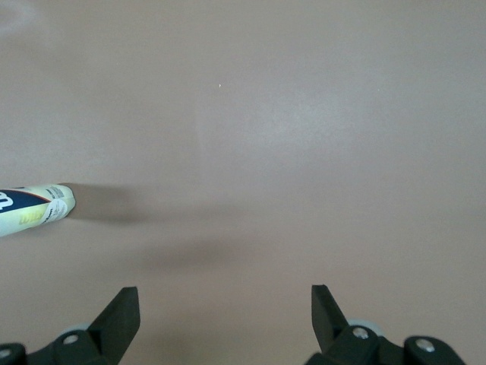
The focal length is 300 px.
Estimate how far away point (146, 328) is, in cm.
63.2
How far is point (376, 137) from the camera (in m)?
0.59
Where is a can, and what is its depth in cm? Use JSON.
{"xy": [27, 207], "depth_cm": 48.2}
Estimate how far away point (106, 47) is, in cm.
58.2
